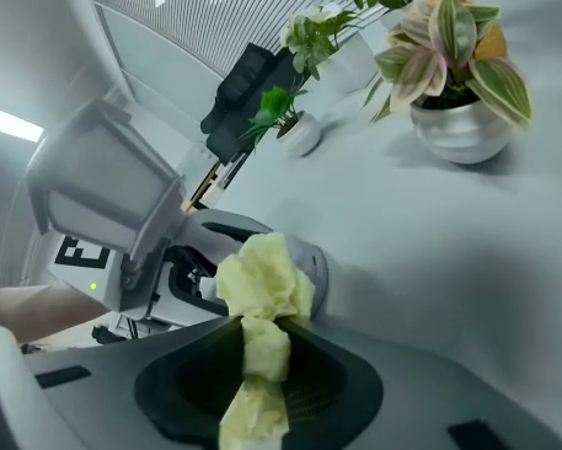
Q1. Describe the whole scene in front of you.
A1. You are looking across a pale surface in a brightly lit indoor room, with the view tilted to one side. Leafy plants in white pots stand towards the top, and grey and white equipment is on the left beside part of a person's arm. A crumpled, pale yellow piece of soft material is in the middle, by the dark part of the gripper.

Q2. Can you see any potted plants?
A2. Yes, in white pots.

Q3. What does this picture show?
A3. A close, tilted view of a pale tabletop with potted plants, a crumpled pale yellow cloth-like item near a dark gripper, and grey and white equipment to the left.

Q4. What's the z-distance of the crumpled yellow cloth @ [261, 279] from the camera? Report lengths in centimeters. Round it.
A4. 10 cm.

